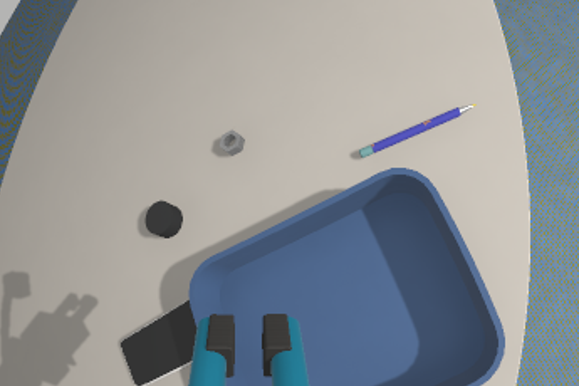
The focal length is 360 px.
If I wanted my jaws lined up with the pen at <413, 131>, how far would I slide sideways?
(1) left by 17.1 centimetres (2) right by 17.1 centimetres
2
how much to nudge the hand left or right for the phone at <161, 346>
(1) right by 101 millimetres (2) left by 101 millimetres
2
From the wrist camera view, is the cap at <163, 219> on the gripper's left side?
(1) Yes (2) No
1
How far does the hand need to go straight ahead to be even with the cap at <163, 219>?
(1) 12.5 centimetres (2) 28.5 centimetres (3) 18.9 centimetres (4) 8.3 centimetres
2
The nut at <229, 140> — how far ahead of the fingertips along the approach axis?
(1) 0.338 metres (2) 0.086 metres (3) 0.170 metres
1
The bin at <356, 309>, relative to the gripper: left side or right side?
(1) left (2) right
2
